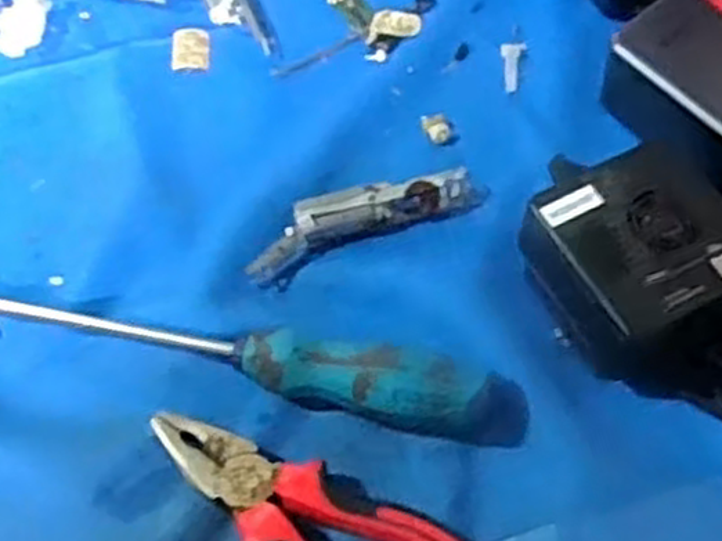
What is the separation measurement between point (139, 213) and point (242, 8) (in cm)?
12.5

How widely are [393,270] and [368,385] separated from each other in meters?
0.061

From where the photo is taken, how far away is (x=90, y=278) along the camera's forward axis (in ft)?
1.506

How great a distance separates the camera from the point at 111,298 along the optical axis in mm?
450

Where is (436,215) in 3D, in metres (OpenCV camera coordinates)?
(0.035, -0.025, 0.463)

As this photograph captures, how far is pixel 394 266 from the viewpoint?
44.1cm

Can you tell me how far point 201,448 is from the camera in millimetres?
400

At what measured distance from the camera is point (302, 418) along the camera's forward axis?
1.374 ft

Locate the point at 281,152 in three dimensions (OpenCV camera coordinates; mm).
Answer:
(-38, -56, 493)

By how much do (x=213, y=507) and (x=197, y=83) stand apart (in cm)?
22.4

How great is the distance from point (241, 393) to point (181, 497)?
0.165ft

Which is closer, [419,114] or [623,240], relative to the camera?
[623,240]

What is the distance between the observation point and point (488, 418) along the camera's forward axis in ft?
1.308

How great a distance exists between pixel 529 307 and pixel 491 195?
0.059m

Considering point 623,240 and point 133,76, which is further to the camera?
point 133,76

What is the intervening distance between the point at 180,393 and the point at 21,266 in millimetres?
102

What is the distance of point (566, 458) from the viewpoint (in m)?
0.398

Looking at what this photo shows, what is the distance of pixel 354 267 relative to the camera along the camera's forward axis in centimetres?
44.7

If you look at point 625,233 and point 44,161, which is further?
point 44,161

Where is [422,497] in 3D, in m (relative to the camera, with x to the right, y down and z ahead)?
(0.024, 0.089, 0.397)

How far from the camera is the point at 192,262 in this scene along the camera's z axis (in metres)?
0.460
